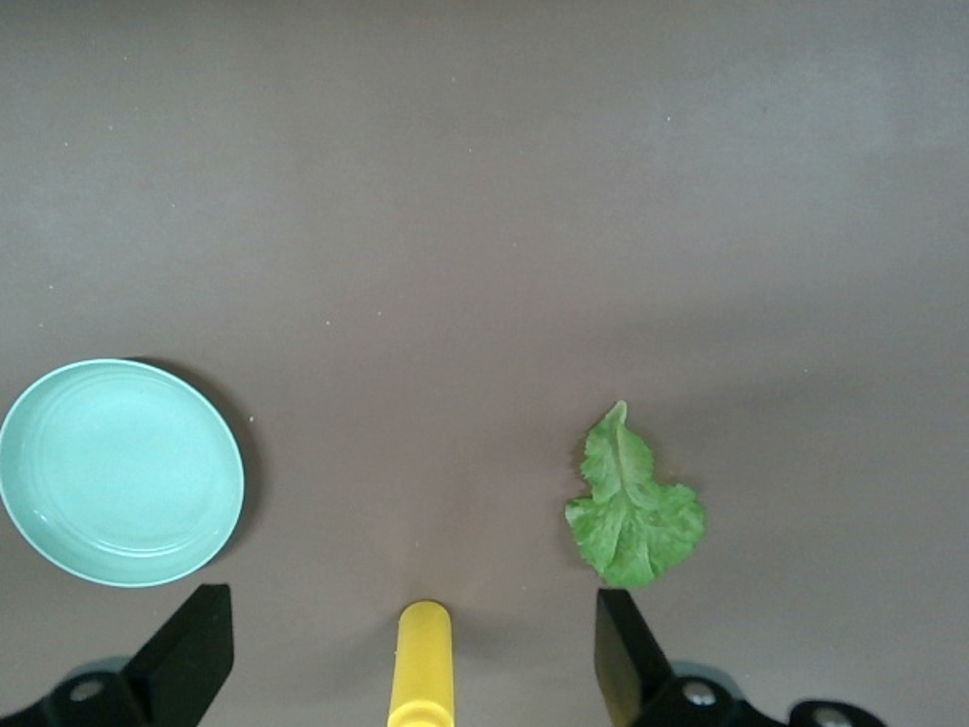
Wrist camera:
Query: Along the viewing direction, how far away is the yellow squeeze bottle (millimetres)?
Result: Around 425 mm.
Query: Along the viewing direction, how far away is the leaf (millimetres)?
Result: Around 551 mm.
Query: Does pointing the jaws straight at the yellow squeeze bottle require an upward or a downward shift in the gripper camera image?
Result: Down.
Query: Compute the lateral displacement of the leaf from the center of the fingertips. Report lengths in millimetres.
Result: 174 mm to the right.
